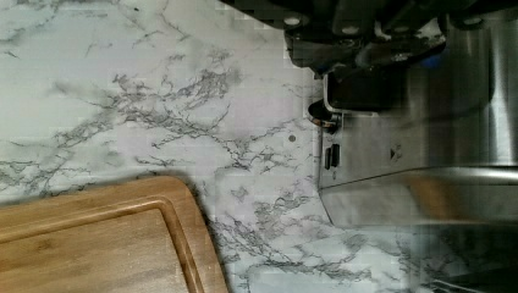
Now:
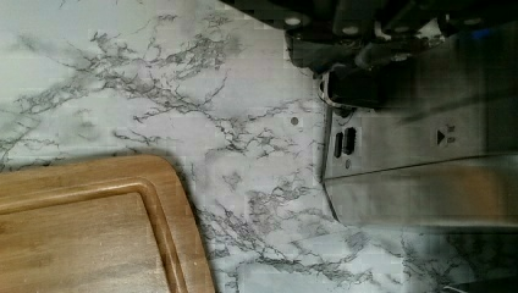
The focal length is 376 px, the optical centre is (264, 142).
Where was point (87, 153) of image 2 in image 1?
[114, 177]
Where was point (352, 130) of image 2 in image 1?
[336, 145]
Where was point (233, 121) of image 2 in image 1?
[238, 142]
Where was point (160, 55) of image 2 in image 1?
[172, 90]
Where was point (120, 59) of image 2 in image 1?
[138, 95]
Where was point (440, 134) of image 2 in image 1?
[392, 151]
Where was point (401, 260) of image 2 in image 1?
[397, 258]
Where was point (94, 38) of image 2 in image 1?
[115, 79]
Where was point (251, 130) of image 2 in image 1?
[253, 148]
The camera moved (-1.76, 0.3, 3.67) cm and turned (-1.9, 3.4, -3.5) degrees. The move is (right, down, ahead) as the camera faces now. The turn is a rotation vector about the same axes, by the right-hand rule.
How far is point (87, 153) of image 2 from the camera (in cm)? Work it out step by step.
Match in image 1: (114, 177)
Lens distortion: small
With the camera's turn undone = (114, 177) rotated by (1.9, -3.4, 3.5) degrees = (86, 155)
Disparity in y = 155 - 153 = 2 px, too small to triangulate
Depth by eye: about 25.1 cm
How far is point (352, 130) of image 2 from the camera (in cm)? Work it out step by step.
Match in image 1: (336, 145)
Lens distortion: small
With the camera's turn undone = (336, 145) rotated by (1.9, -3.4, 3.5) degrees = (313, 136)
Disparity in x = 313 - 352 = -39 px
Pixels from centre = 313 - 264 = 49 px
Depth = (focal length * move right - pixels from centre * move ahead) / disparity = (376 * (-1.76) - 49 * 3.67) / (-39) = (-661.76 - 179.83) / (-39) = -841.59 / (-39) = 21.6 cm
